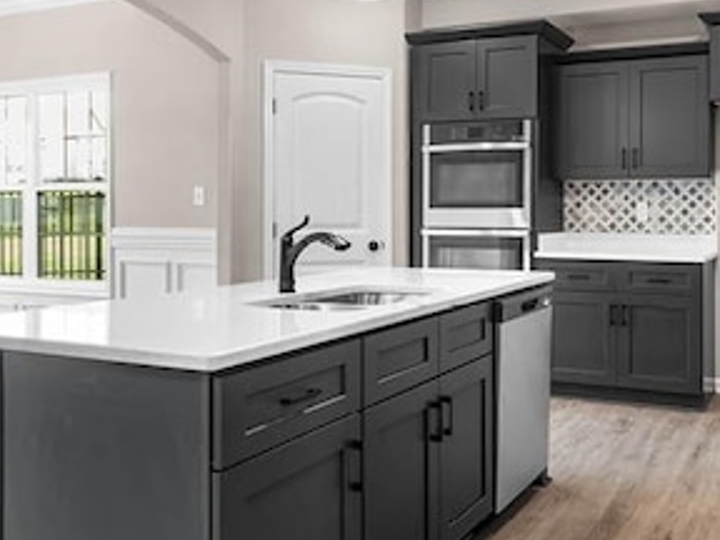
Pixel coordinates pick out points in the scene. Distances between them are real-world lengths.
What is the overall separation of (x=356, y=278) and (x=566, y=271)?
7.34ft

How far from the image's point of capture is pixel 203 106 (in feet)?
19.3

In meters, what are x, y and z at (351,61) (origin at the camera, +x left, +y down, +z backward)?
(0.04, -1.34, -5.40)

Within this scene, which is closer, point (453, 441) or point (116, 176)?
point (453, 441)

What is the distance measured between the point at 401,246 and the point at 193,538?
3.91 m

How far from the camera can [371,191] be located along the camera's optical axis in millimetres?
5450

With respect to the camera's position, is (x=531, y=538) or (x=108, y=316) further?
(x=531, y=538)

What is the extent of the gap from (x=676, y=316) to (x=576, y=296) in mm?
596

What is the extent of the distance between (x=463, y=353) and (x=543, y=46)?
123 inches

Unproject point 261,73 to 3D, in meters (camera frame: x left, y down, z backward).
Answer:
(0.59, -1.20, -5.19)

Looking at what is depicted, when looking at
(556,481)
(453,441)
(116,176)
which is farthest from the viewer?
(116,176)

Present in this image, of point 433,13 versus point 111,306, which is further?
point 433,13

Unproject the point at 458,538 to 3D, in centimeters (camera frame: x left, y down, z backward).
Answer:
(-33, 86, -275)

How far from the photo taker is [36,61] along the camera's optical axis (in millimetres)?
6542

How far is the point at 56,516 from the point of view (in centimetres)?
187

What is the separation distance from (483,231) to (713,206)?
1481mm

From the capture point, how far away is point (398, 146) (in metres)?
5.48

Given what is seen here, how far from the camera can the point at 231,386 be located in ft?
5.56

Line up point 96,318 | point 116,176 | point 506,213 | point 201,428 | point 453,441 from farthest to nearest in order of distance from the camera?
1. point 116,176
2. point 506,213
3. point 453,441
4. point 96,318
5. point 201,428

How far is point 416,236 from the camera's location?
5.53 metres

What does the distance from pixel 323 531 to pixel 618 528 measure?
151 cm

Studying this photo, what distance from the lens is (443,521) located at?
2.64m

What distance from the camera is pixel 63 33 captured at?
639 centimetres
